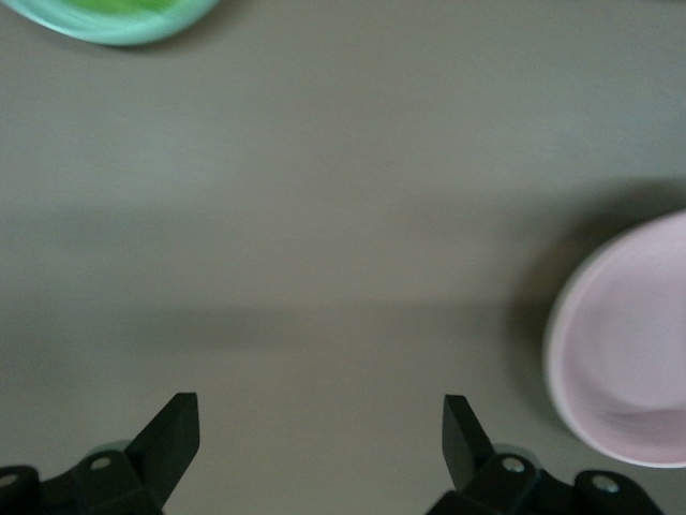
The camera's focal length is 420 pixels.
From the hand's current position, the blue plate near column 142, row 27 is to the left.
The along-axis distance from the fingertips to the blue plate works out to 12.9 cm.
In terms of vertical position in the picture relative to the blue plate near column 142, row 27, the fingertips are further down.
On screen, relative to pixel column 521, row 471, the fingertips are higher.
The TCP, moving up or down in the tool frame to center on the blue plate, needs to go 20.8 cm up.
